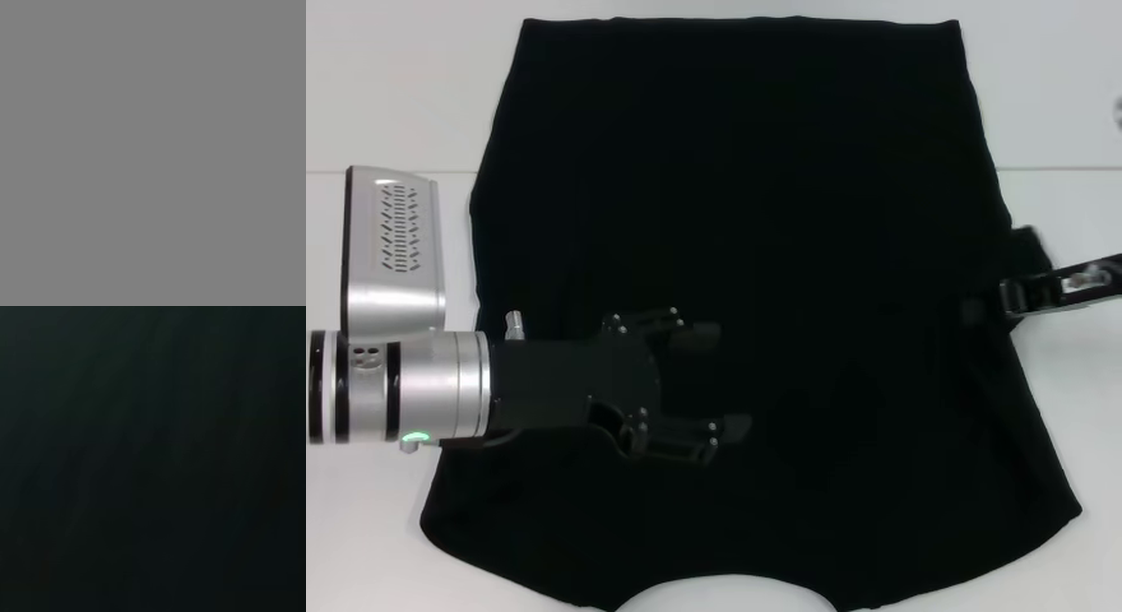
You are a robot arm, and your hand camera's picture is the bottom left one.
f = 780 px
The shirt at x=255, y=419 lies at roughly 0.32 metres from the camera.
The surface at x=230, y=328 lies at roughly 0.35 metres from the camera.
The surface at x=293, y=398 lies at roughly 0.31 metres from the camera.
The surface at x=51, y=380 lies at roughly 0.38 metres from the camera.
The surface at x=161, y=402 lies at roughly 0.34 metres from the camera.
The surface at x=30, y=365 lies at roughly 0.39 metres from the camera.
